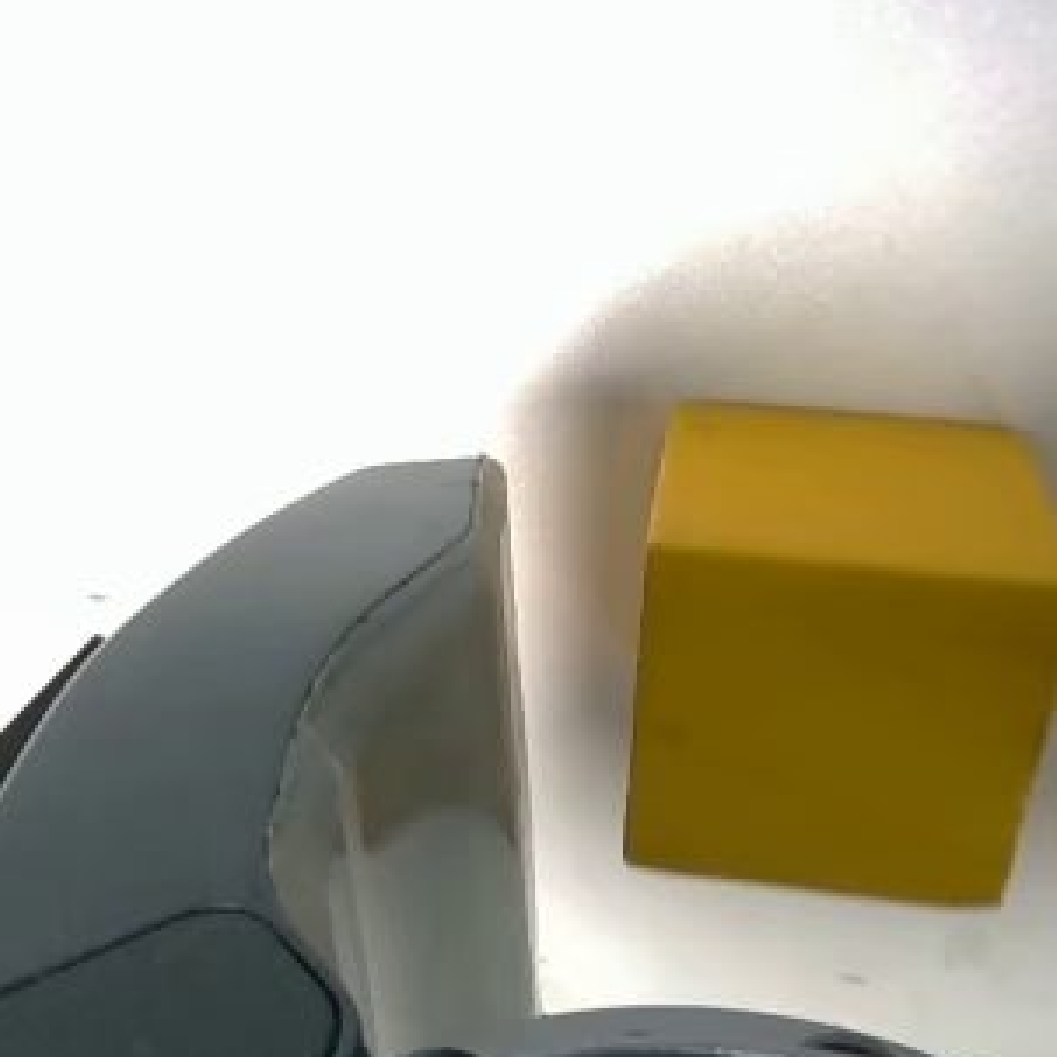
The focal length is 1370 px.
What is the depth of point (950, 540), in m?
0.133
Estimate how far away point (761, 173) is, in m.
0.150
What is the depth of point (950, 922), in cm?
19.5
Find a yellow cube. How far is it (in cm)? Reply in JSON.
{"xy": [859, 579], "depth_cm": 12.9}
